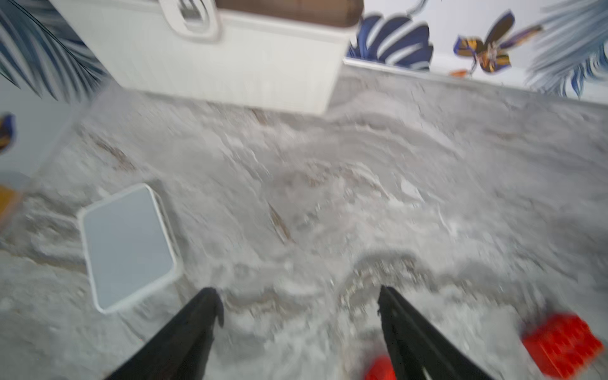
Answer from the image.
Distance from camera to the point at (130,171) minus distance to the point at (128,320): what is it? (Unit: cm) Leave out the unit. -> 6.5
Give me the difference in range between the point at (317,202) and the point at (260,317), the first being farther. (Unit: cm) Leave out the unit. -> 6.0
The point at (242,107) from the point at (130,171), distance? (Unit: cm) Leave out the unit. -> 16.8
which one closer to camera, the point at (242,107) or the point at (47,277)? -> point at (47,277)
Can you tell how far the point at (420,109) is from the camera? (Unit: cm) Leave out the unit. -> 37.2
